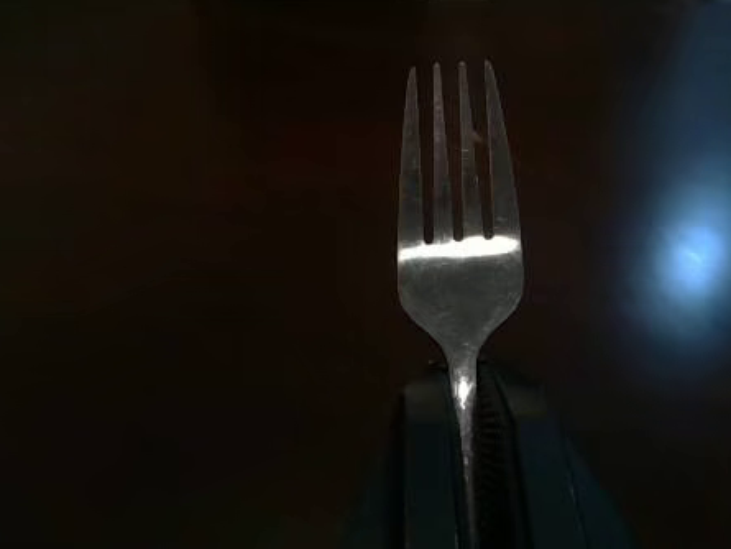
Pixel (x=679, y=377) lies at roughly 21.2 cm from the camera.
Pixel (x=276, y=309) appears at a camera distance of 25.4 cm.
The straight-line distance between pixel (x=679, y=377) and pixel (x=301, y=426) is 12.4 cm.
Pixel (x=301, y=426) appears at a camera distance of 20.9 cm.
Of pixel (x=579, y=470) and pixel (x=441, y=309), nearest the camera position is pixel (x=579, y=470).
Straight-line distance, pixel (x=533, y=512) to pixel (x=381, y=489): 1.8 cm.
